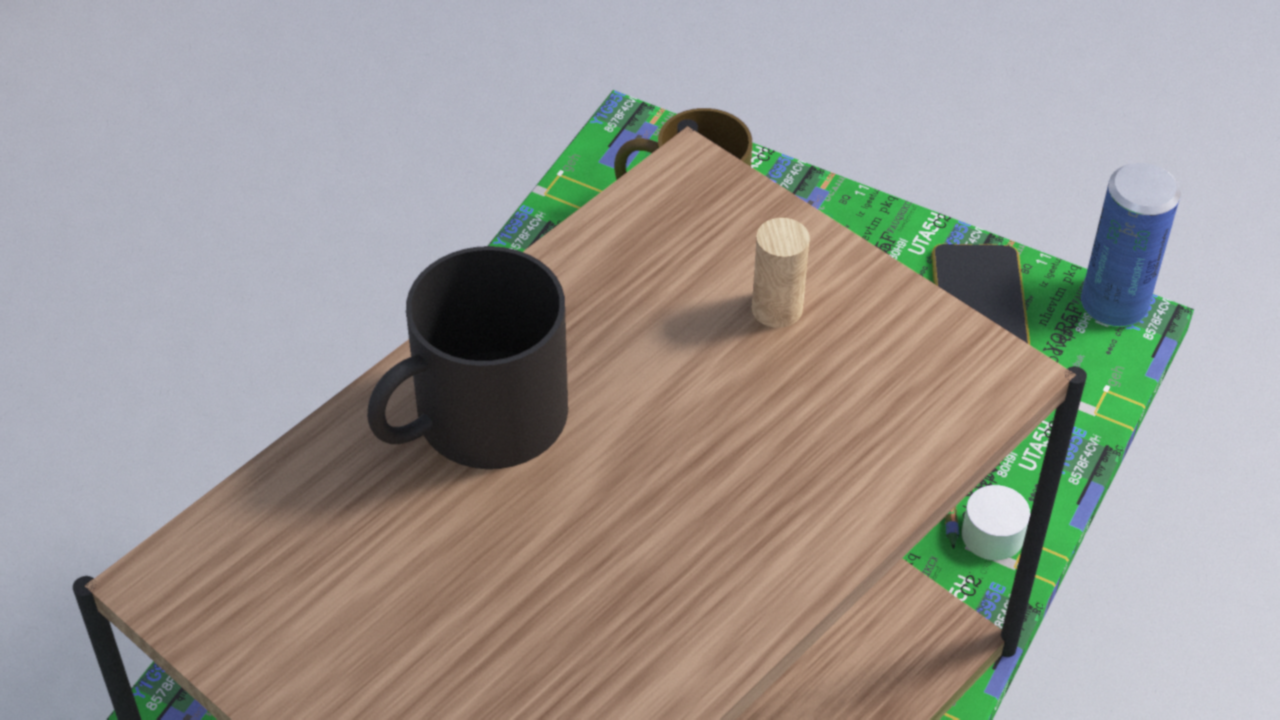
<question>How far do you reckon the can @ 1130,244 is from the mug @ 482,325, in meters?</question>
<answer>0.58 m.</answer>
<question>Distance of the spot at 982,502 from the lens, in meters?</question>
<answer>1.54 m.</answer>
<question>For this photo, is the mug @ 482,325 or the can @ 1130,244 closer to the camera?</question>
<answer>The mug.</answer>
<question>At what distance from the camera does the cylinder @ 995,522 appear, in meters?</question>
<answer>1.53 m.</answer>
